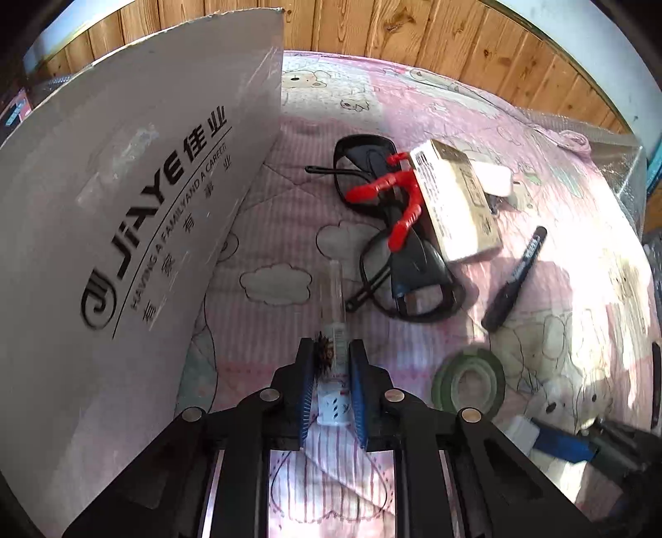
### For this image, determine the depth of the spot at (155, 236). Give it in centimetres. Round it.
about 8 cm

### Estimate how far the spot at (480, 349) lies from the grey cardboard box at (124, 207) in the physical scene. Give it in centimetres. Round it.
about 18 cm

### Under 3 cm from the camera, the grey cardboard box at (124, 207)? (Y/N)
N

